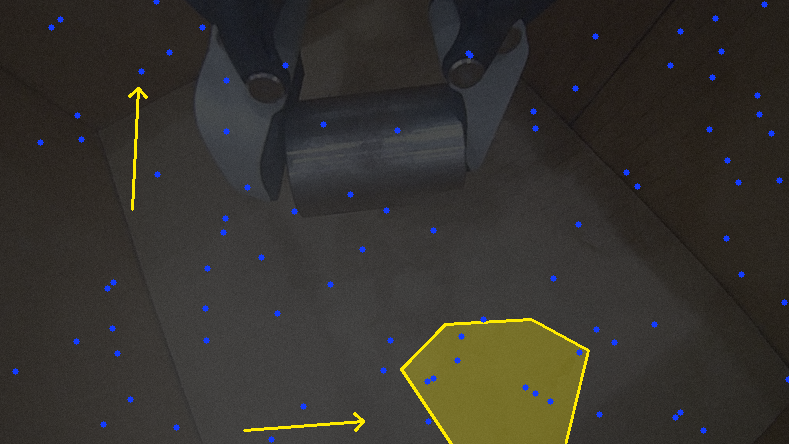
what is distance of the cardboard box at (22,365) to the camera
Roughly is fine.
4in

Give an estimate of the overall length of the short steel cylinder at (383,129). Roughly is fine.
2in

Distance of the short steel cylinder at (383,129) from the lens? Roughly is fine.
4in

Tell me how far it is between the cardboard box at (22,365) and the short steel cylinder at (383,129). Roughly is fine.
5in

